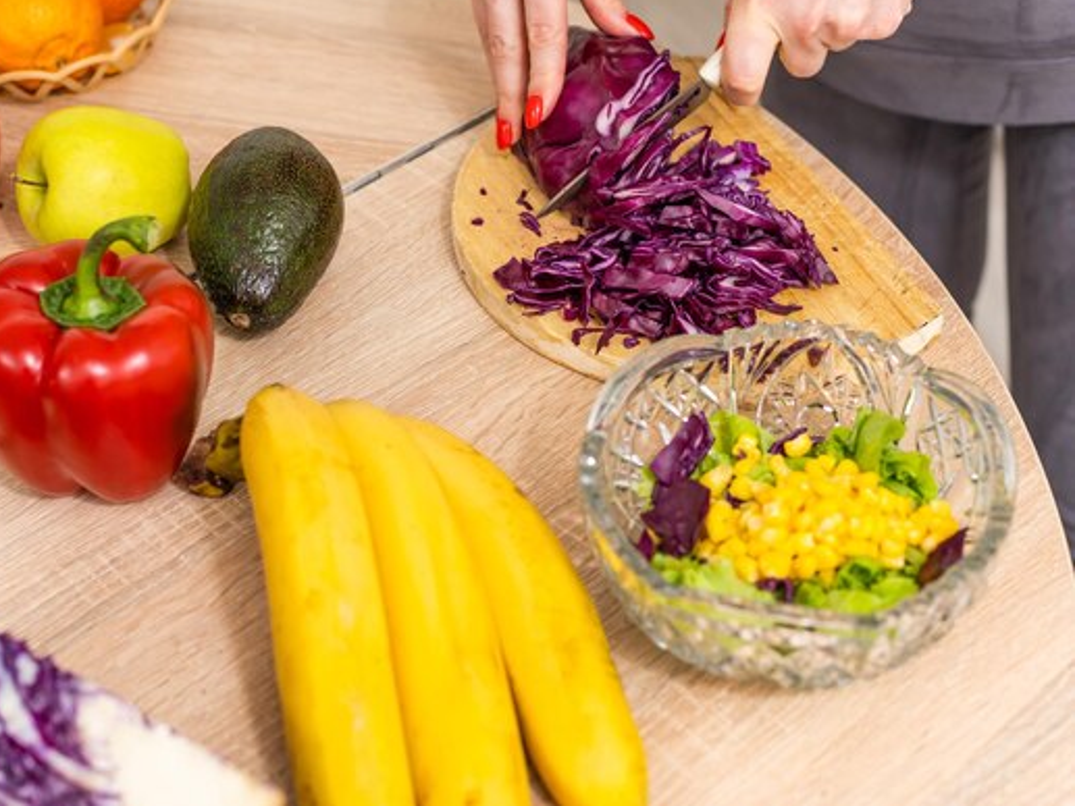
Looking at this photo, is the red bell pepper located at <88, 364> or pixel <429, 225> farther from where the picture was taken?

pixel <429, 225>

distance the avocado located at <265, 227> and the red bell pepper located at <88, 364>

13.8 cm

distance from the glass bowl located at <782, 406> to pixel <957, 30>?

33.8 cm

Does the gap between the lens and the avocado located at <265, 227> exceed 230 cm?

no

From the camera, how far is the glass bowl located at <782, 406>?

107.4 cm

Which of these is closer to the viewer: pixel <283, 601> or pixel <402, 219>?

pixel <283, 601>

